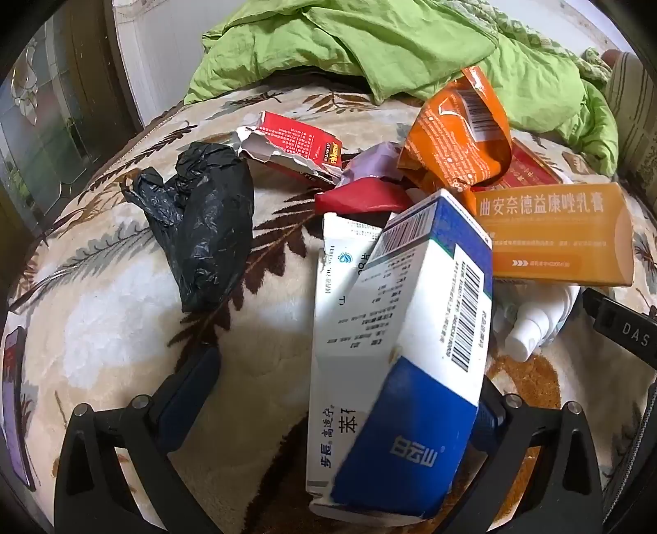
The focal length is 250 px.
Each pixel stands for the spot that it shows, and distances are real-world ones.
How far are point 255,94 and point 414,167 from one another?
1.461 feet

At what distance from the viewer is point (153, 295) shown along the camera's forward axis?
4.99 inches

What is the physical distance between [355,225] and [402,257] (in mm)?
44

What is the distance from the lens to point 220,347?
108mm

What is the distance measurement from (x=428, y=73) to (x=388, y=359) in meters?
0.48

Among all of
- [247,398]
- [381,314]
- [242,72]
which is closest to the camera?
[381,314]

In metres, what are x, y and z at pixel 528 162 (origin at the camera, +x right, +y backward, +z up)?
(0.140, -0.121, 0.077)

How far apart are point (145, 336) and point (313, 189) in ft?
0.50

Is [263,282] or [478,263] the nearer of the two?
[478,263]

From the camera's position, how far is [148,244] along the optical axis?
156mm

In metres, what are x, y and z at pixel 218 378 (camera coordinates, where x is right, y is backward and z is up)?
(-0.049, -0.098, -0.047)

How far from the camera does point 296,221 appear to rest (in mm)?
162

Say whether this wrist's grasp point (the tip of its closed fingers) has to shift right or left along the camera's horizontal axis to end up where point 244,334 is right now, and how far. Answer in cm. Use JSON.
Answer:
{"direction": "left", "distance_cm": 3.9}

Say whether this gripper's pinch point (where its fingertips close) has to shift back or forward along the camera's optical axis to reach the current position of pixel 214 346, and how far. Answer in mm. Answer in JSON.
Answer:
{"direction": "back", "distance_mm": 22}

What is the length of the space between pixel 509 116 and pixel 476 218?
1.509 feet

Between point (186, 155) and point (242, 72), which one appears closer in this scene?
point (186, 155)

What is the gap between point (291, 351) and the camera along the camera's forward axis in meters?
0.11

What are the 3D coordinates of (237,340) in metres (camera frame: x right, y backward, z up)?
(-0.043, -0.111, -0.031)

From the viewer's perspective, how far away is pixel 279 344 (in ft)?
0.36

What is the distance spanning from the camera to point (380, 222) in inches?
4.77

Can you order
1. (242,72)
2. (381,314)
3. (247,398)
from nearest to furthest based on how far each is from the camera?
(381,314) → (247,398) → (242,72)

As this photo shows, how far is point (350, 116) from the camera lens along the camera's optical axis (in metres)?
0.29

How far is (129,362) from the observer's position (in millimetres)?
99

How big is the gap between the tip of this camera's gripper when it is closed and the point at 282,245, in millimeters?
61

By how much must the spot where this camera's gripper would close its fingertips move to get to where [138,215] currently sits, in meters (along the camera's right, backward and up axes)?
(-0.177, -0.053, 0.090)

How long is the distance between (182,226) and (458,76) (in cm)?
53.0

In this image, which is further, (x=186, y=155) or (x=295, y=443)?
(x=186, y=155)
